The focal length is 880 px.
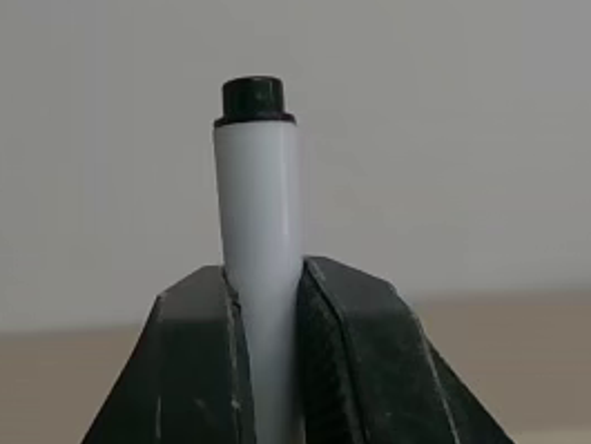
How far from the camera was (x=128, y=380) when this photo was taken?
74mm

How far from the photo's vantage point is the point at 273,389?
93mm

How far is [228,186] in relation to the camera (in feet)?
0.319

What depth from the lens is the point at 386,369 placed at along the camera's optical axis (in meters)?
0.074

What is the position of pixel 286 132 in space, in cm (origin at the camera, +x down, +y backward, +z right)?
(-1.0, -9.8, -0.1)

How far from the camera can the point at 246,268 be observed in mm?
95

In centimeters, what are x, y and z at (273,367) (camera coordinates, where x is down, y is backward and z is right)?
(1.5, -9.4, -0.2)

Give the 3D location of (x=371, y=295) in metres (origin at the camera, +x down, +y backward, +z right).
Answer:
(0.007, -0.089, 0.007)

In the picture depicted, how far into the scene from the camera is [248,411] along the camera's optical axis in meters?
0.073

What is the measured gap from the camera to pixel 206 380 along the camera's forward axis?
7.2 cm

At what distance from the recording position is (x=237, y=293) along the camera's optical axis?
95mm

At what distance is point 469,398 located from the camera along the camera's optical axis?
7.5cm
